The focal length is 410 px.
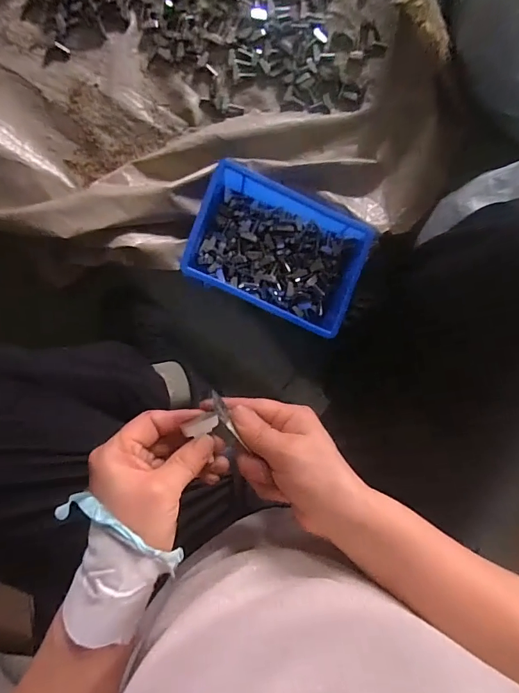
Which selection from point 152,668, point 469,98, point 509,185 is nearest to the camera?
point 152,668

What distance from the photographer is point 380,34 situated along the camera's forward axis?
2.129 feet

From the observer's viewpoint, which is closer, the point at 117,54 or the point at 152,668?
the point at 152,668

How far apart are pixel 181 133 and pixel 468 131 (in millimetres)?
446

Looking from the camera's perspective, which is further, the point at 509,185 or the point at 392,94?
the point at 392,94

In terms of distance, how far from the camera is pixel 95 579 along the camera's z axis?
241 mm

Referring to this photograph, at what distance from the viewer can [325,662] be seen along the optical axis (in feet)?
0.642

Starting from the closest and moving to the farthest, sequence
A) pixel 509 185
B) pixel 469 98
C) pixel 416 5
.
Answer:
pixel 509 185 → pixel 416 5 → pixel 469 98

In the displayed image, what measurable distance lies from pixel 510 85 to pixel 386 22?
0.741ft

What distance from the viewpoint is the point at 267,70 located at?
2.120 ft

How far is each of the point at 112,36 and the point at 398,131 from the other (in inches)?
18.45

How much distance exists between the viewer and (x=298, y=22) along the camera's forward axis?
638 millimetres

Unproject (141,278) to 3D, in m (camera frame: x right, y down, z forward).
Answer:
(-0.180, -0.103, 0.631)

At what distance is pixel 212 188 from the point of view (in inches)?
23.16

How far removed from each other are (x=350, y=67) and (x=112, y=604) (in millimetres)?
759

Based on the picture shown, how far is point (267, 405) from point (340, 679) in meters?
0.165

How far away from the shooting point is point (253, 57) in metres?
0.644

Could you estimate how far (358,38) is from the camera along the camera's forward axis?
65.2cm

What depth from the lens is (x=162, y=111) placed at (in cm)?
64.9

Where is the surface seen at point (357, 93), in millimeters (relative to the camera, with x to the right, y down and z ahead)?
(155, -399, 652)

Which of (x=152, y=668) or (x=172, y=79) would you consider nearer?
(x=152, y=668)

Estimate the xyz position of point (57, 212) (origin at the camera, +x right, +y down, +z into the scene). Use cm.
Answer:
(-28.0, -18.6, 57.1)

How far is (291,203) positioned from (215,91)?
216 mm
